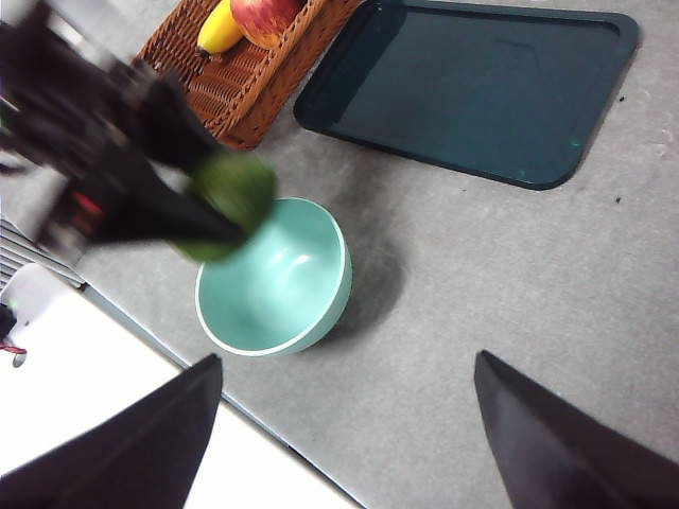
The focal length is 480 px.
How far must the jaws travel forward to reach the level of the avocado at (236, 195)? ~0.151 metres
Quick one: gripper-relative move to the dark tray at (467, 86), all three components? right: 0.100 metres, then up: 0.057 metres, then forward: 0.322 metres
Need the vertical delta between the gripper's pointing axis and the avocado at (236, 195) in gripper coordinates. up: 0.007 metres
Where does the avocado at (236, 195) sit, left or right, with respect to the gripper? left
